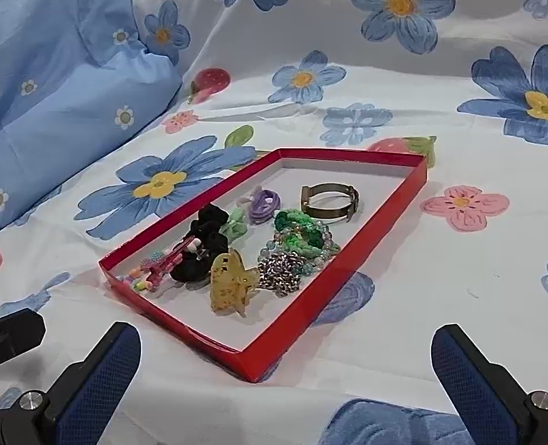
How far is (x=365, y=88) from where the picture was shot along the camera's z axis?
54.8 centimetres

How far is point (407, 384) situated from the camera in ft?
0.53

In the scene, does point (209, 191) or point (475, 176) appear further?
point (209, 191)

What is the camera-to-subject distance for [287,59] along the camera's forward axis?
63.9cm

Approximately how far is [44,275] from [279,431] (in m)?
0.34

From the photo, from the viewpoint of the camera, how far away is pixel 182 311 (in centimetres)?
26.6

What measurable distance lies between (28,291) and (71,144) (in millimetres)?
388

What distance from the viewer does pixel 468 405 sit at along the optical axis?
0.08 metres

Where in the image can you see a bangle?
(330, 200)

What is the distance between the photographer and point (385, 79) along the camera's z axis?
54.1 centimetres

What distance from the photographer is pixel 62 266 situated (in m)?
0.35

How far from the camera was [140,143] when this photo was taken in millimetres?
663

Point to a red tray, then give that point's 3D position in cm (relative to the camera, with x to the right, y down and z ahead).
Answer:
(333, 282), at (4.0, 4.1, 23.5)

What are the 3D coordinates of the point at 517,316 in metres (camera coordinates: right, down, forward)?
(0.153, 0.059, 0.177)

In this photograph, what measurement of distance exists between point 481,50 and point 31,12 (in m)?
1.01

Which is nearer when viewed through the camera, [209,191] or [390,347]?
[390,347]

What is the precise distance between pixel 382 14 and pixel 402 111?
7.60 inches

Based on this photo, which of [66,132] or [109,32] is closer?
[66,132]

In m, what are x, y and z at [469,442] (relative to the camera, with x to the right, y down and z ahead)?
(0.076, 0.087, 0.103)
